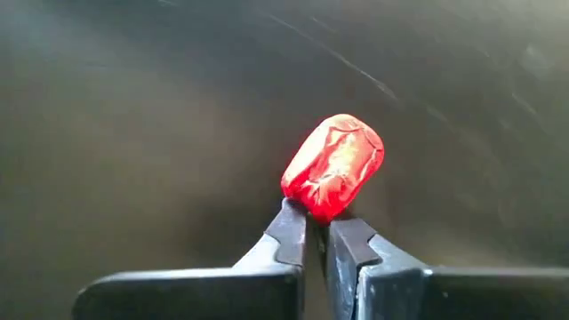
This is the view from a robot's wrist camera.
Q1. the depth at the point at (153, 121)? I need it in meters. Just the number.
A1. 0.130

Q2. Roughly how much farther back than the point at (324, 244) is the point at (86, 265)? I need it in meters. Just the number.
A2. 0.039

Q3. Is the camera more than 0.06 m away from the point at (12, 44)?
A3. Yes.

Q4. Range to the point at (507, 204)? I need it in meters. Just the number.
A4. 0.129

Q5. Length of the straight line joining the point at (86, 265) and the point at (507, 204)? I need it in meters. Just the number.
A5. 0.192

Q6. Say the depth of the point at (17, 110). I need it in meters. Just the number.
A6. 0.130

